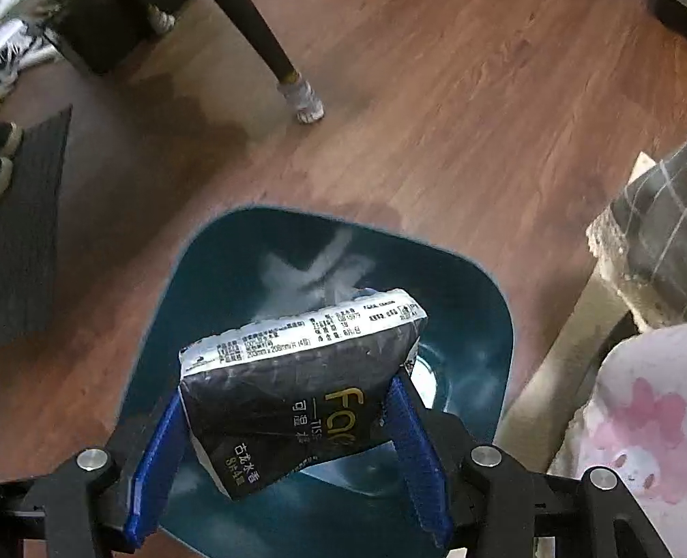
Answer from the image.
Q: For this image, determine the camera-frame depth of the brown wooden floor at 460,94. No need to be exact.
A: 63 cm
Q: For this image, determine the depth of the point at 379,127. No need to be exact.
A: 62 cm
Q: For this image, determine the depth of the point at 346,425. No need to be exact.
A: 12 cm
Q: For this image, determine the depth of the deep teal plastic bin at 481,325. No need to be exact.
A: 27 cm
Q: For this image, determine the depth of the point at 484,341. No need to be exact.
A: 27 cm
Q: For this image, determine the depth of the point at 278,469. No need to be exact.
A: 12 cm
